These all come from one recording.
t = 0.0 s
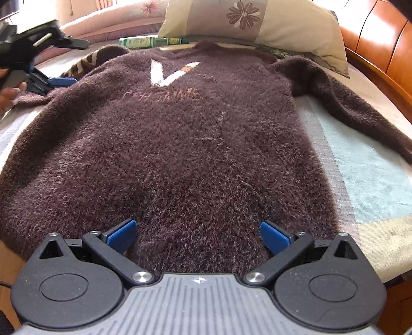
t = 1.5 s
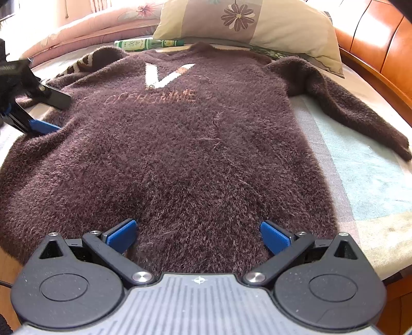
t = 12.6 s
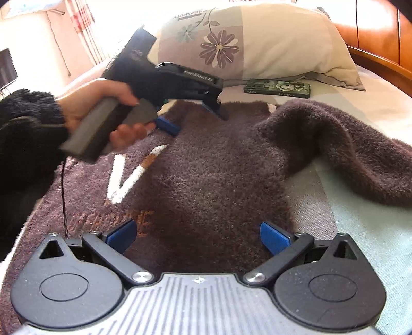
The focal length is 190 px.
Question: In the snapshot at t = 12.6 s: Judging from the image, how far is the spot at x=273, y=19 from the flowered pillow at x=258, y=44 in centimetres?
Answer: Straight line: 9.9 cm.

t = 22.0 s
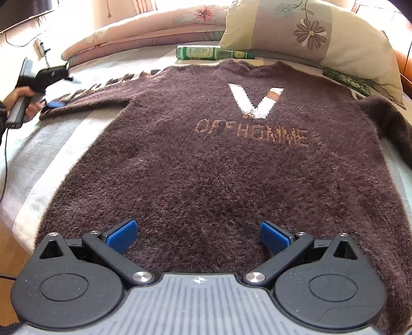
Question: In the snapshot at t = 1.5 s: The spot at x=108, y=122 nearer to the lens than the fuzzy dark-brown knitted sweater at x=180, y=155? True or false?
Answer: False

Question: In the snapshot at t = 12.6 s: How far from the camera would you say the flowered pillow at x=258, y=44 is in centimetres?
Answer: Close to 37.7 cm.

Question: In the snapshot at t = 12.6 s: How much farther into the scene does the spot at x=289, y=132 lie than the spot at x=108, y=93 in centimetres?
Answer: Looks like 4.2 cm.

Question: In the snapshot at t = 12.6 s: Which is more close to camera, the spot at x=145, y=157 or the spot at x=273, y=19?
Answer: I'd say the spot at x=145, y=157.

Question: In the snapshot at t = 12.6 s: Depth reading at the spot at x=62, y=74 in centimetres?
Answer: About 180.9 cm.

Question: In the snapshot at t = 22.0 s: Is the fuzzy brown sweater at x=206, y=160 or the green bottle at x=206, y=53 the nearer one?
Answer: The nearer one is the fuzzy brown sweater.

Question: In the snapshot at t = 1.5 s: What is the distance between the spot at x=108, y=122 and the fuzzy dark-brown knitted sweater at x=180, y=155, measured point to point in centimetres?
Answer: approx 11.6 cm

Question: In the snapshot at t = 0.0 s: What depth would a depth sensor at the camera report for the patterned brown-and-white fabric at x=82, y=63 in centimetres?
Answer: Roughly 36.5 cm.

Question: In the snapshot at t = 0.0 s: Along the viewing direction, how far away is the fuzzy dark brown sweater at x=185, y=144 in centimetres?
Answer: About 19.5 cm from the camera.

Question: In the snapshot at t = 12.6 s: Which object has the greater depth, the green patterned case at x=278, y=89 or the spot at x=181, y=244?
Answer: Probably the green patterned case at x=278, y=89.

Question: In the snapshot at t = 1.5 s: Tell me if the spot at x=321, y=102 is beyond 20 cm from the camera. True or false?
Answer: True

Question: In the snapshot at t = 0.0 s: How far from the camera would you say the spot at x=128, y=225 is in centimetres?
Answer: 11.3 cm.

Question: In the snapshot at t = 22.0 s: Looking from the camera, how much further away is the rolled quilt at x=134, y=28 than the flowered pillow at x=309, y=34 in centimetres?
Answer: The gap is 32.8 cm.

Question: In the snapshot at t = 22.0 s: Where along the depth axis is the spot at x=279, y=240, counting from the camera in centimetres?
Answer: It's about 9.9 cm away.

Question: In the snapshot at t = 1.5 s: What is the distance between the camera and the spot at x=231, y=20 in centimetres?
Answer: Roughly 44.7 cm.

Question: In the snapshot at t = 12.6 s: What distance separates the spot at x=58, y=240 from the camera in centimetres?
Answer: Roughly 6.7 cm from the viewpoint.

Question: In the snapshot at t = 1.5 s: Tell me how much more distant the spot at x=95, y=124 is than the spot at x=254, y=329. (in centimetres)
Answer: By about 18.8 cm.

